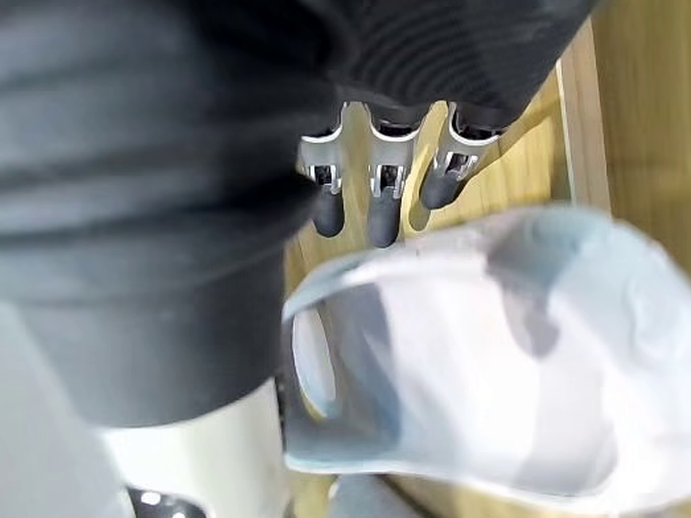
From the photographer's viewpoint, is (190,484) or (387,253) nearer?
(190,484)

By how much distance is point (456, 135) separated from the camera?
4.35 inches

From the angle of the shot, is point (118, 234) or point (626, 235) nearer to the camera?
point (118, 234)

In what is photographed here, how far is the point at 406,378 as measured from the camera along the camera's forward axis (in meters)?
0.170

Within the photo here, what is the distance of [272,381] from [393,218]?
0.103 metres

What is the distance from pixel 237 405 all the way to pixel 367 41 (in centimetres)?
5.5

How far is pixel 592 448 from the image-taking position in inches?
4.17

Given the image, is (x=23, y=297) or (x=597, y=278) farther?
(x=597, y=278)

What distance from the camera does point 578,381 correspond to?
0.345ft

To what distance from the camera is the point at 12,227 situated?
1.73 inches

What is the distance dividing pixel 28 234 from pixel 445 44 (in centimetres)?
6.1

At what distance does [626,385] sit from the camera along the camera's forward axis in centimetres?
9.6

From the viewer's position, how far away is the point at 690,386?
0.094 metres

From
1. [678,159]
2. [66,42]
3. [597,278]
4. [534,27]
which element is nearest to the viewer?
[66,42]

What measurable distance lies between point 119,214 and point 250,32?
0.93 inches

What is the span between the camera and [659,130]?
0.206 metres

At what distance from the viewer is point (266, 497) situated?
0.062 meters

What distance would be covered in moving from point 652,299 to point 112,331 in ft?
0.381

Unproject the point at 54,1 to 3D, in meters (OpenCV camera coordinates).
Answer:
(-0.025, -0.022, 0.033)

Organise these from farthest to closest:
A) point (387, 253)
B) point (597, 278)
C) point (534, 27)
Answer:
point (387, 253) > point (597, 278) > point (534, 27)

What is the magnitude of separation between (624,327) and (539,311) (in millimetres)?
19

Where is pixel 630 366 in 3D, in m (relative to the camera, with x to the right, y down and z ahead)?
(0.069, 0.026, 0.095)

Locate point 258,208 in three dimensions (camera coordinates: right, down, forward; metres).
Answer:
(-0.011, -0.006, 0.048)
